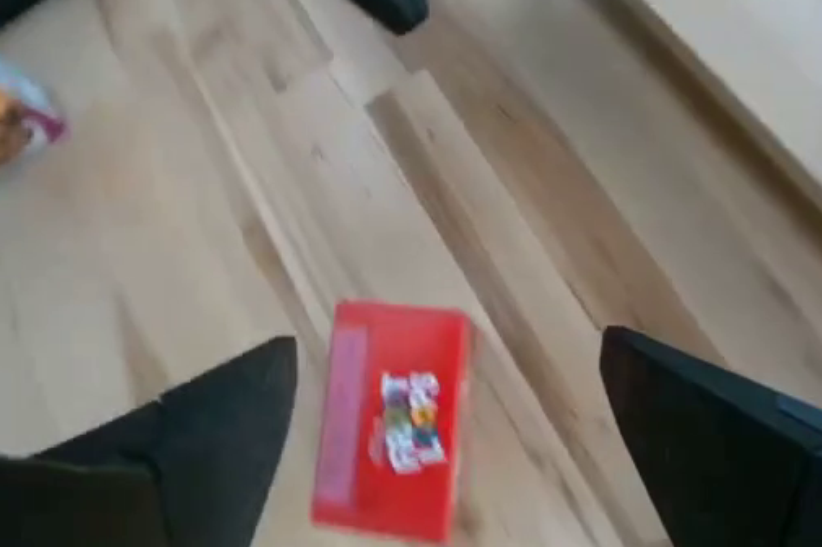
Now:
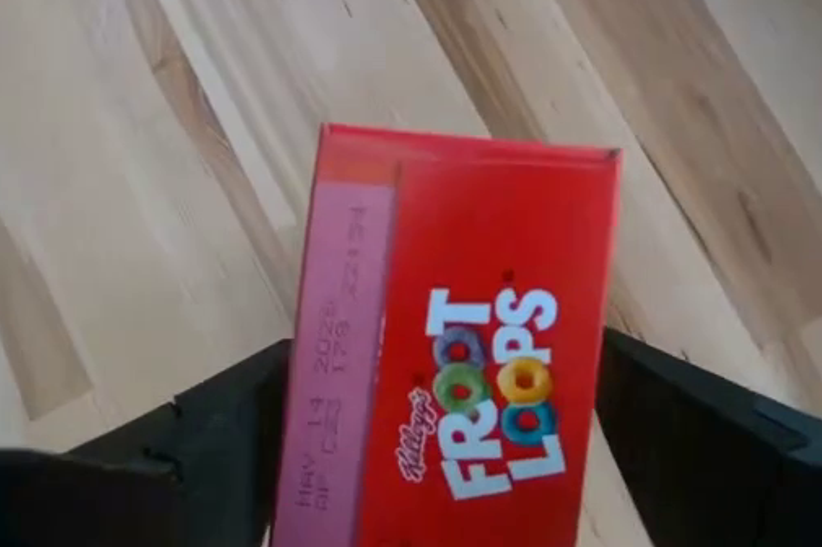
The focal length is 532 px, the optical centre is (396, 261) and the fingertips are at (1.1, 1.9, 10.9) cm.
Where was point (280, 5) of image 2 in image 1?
[316, 170]
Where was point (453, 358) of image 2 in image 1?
[392, 404]
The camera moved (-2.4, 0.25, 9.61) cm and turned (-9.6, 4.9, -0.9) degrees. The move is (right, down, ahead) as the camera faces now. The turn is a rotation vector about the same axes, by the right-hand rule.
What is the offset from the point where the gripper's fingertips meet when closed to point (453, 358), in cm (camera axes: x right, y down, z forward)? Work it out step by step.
Same point in image 1: (392, 404)
Lens distortion: small
Corrected for the turn = (392, 404) rotated by (9.6, -4.9, 0.9) degrees = (346, 312)
Shift in x = 346 − 453 = -107 px
Pixels from centre = 346 − 396 = -50 px
Depth = (focal length × move right − pixels from centre × move ahead) ÷ shift = (532 × (-2.4) − (-50) × 9.61) ÷ (-107) = (-1276.8 − (-480.5)) ÷ (-107) = -796.3 ÷ (-107) = 7.4 cm
Right of the camera = (x − centre x) × depth ÷ focal length = (453 − 396) × 7.4 ÷ 532 = 0.8 cm
Down from the camera = (y − centre y) × depth ÷ focal length = (358 − 261) × 7.4 ÷ 532 = 1.3 cm
From the fingertips = (right, down, depth) − fingertips = (0.8, 1.3, 7.4) − (1.1, 1.9, 10.9) = (-0.3, -0.6, -3.5) cm
Would the fingertips close on that exact spot? maybe
